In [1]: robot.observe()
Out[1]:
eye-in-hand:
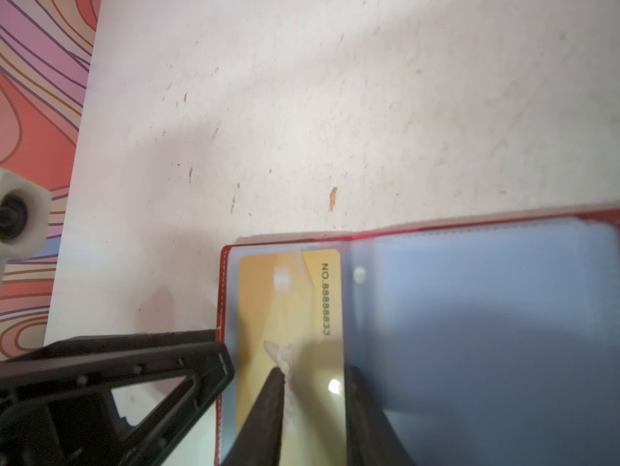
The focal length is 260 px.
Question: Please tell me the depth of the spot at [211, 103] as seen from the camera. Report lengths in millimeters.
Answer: 181

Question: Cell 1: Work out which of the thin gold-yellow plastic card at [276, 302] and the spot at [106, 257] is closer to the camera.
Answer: thin gold-yellow plastic card at [276, 302]

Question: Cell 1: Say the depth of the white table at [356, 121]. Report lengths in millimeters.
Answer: 111

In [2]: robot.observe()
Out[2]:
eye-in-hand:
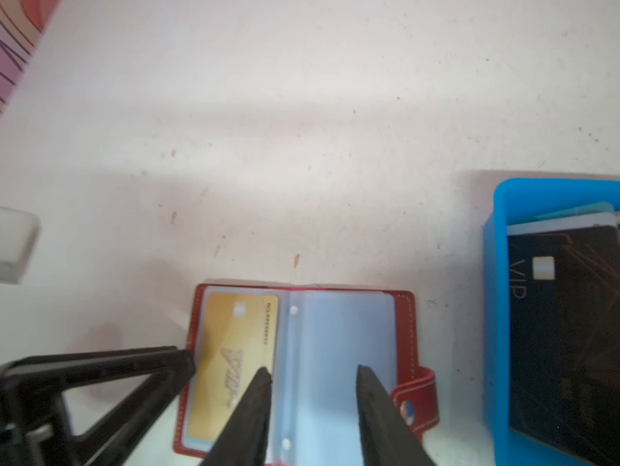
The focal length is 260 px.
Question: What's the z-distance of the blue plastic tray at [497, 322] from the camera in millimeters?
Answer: 119

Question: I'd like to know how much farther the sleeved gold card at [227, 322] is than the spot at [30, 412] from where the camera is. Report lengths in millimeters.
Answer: 78

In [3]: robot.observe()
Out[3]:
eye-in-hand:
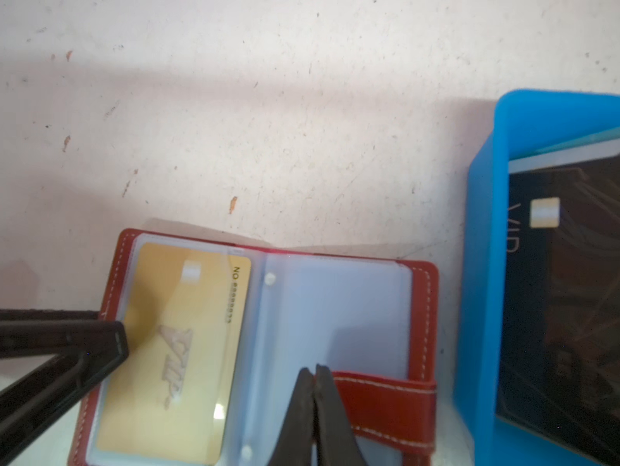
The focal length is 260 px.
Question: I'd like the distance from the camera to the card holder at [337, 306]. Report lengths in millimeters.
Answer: 111

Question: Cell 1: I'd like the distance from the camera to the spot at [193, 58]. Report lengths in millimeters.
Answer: 204

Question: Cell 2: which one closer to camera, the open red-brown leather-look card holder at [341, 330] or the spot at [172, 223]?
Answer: open red-brown leather-look card holder at [341, 330]

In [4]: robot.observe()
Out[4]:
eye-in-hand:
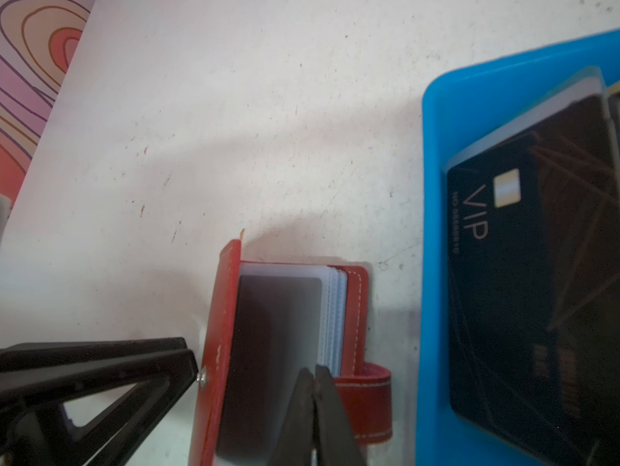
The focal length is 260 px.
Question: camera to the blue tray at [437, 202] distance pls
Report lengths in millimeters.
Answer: 86

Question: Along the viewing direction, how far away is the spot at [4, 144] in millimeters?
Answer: 415

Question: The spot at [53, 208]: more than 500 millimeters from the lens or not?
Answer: no

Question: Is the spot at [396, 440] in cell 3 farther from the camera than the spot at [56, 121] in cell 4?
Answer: no

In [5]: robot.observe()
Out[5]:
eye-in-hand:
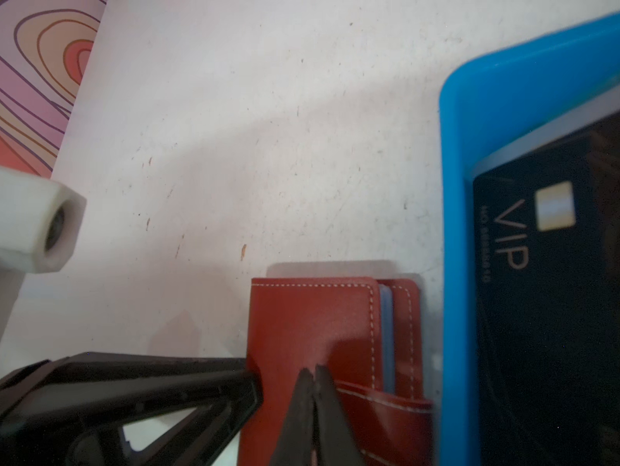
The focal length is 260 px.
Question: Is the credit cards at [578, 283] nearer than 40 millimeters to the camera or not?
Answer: no

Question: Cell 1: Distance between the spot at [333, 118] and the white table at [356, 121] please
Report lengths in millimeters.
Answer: 13

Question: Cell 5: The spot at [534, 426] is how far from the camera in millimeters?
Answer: 68

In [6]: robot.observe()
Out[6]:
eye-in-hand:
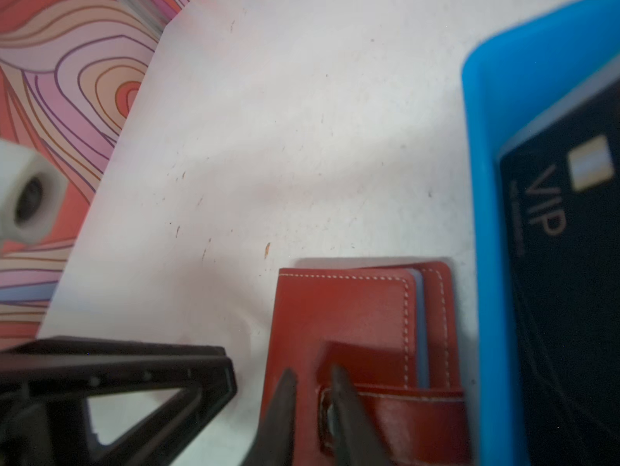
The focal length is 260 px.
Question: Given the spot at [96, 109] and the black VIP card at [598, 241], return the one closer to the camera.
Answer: black VIP card at [598, 241]

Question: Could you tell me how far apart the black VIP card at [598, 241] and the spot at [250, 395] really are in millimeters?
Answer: 151

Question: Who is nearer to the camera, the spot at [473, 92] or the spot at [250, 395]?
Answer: spot at [473, 92]

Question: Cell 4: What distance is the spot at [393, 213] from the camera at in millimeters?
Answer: 133

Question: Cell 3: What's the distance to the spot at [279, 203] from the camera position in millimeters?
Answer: 143

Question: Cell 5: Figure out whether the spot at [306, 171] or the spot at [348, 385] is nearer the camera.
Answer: spot at [348, 385]

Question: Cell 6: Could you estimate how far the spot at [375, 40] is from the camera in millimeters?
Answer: 173

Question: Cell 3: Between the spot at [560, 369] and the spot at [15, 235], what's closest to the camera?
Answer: spot at [560, 369]

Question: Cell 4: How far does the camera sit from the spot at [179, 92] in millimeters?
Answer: 259

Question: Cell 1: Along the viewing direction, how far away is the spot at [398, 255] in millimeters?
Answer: 89

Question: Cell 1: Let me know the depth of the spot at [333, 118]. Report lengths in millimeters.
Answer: 118

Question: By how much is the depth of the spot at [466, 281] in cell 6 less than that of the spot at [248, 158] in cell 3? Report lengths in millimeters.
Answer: 49

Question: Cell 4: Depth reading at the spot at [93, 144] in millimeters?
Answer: 319

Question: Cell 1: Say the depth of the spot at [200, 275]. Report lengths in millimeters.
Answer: 165

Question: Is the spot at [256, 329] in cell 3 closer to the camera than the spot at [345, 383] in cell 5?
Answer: no

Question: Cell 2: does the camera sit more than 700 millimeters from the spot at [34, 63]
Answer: no

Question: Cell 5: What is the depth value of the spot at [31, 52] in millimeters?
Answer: 437

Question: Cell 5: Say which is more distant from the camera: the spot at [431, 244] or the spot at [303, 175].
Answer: spot at [303, 175]

